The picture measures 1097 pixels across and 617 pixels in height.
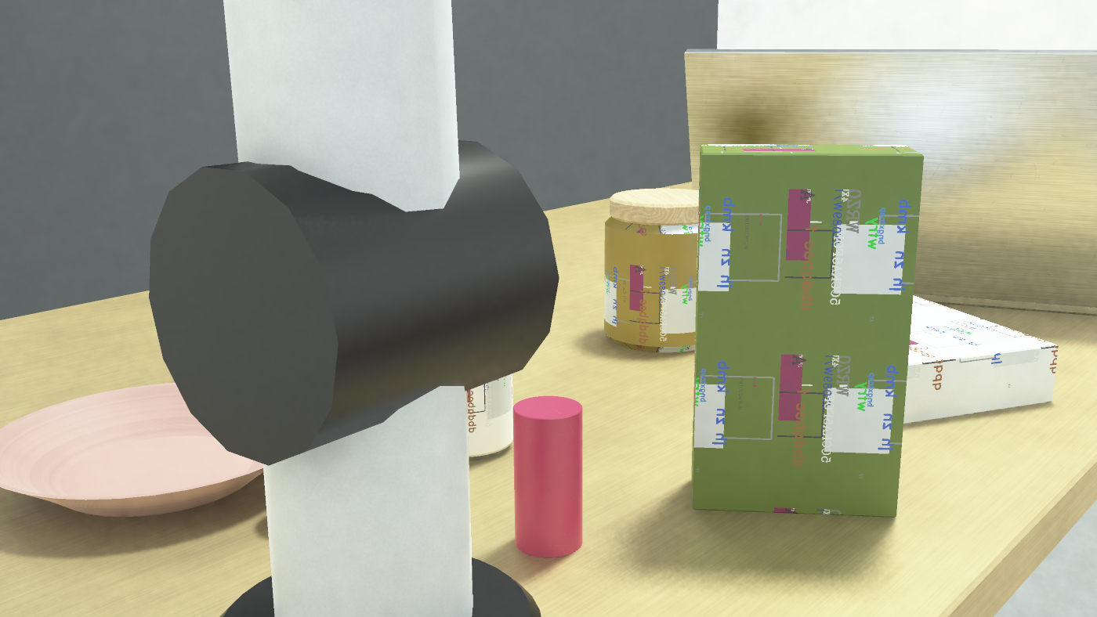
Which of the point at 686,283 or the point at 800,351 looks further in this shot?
the point at 686,283

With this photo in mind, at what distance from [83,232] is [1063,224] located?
2528mm

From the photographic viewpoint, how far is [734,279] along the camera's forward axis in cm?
51.1

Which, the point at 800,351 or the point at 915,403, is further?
the point at 915,403

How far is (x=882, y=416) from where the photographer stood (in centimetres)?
51.9

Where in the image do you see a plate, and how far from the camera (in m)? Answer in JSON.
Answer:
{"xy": [121, 455], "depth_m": 0.605}

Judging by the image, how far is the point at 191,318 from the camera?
328 millimetres

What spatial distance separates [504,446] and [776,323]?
6.90 inches

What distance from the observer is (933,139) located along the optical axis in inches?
33.78

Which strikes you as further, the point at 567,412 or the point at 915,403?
the point at 915,403

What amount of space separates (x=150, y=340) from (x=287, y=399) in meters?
0.579

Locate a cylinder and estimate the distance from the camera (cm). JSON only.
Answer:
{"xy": [548, 475], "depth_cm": 48.4}

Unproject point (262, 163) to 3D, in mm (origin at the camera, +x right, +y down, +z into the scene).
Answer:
(-81, -41, 315)

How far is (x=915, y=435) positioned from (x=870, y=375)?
14.2 cm

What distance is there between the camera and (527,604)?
1.267 ft

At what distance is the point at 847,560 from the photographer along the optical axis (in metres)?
0.490

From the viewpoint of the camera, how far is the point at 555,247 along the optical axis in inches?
46.17

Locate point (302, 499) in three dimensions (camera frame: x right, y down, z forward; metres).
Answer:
(-0.074, 0.058, 0.336)

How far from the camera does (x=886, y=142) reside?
872 mm
